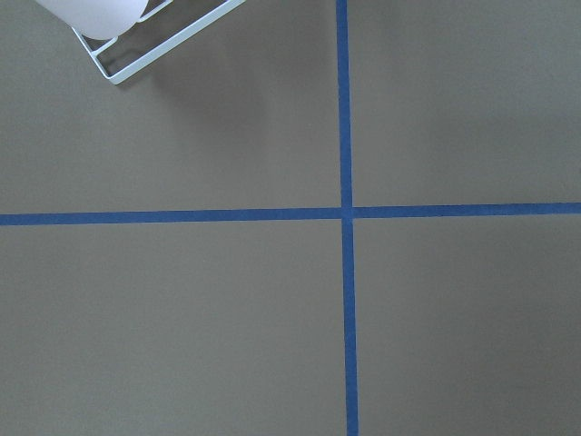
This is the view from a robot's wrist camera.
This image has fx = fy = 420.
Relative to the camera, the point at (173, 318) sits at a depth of 37.1 cm.
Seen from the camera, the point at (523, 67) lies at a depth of 37.4 cm.
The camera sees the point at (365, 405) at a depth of 36.4 cm.
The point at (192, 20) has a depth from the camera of 37.9 cm.
